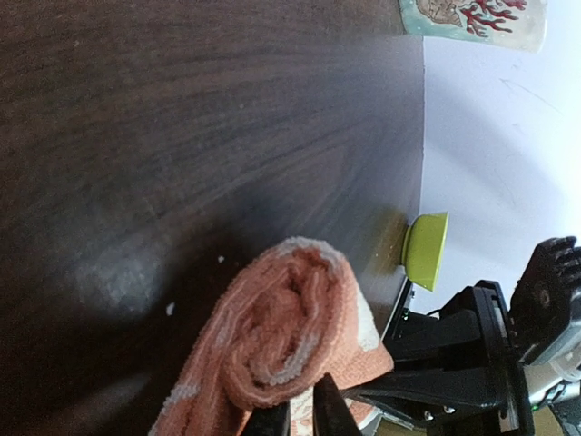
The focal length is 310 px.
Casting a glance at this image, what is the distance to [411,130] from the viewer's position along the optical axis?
1.066 ft

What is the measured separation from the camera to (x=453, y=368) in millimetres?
144

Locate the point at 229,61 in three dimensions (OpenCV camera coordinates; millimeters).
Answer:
(-19, -46, 75)

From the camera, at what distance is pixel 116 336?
0.192 ft

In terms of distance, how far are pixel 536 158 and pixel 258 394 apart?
548 mm

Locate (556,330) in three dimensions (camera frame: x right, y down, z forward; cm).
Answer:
(9.5, 3.8, 8.0)

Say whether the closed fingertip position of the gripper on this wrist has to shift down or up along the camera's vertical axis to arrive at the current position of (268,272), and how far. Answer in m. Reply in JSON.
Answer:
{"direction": "up", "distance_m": 0.039}

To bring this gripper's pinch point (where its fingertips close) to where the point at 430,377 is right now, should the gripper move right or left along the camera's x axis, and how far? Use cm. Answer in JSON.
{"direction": "right", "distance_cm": 6.2}

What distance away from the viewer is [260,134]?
9.4 centimetres

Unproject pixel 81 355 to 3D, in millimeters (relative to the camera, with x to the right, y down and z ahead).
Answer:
(-46, 27, 50)

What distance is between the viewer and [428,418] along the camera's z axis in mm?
135

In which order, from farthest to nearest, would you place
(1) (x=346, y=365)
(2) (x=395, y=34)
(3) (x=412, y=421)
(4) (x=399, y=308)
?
(4) (x=399, y=308), (2) (x=395, y=34), (3) (x=412, y=421), (1) (x=346, y=365)

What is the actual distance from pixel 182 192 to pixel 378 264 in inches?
9.05

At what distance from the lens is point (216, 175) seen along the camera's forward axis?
0.080 metres

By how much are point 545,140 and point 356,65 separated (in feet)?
1.445

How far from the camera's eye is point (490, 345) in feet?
0.423

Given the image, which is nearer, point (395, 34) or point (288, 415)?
point (288, 415)

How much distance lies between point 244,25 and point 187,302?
8.1cm

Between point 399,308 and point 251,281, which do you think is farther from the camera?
point 399,308

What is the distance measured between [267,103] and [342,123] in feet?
0.214

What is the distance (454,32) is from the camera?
22.4cm

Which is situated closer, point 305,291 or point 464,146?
point 305,291

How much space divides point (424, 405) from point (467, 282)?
50.8 centimetres

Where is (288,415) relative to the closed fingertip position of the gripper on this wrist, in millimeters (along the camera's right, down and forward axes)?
(-4, -1, -20)

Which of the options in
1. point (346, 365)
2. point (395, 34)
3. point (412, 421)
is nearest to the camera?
point (346, 365)

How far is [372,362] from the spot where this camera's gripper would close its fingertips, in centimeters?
4.0

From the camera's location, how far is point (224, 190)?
8.4 centimetres
